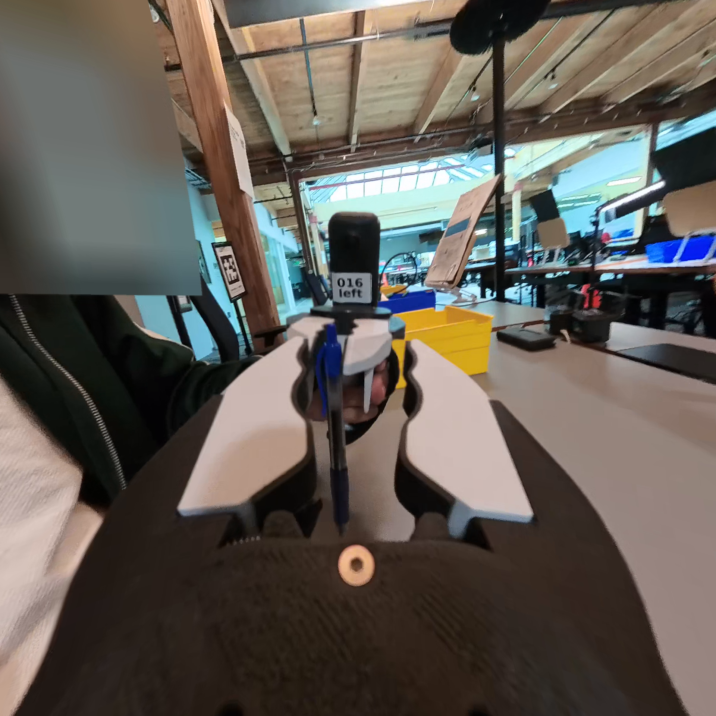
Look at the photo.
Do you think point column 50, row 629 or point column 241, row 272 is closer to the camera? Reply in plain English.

That's point column 50, row 629.

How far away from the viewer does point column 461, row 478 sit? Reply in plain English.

The depth is 0.07 m.

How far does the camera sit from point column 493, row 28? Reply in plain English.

I'd estimate 1.35 m.

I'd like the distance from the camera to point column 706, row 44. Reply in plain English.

4.10 m or so.

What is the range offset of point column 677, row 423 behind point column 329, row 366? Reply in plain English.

Around 0.16 m deeper.

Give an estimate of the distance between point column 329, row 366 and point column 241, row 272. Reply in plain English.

The distance is about 1.90 m.

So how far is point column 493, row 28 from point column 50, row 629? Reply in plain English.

About 2.17 m apart.

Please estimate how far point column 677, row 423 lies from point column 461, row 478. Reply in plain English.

It comes to 0.42 m.

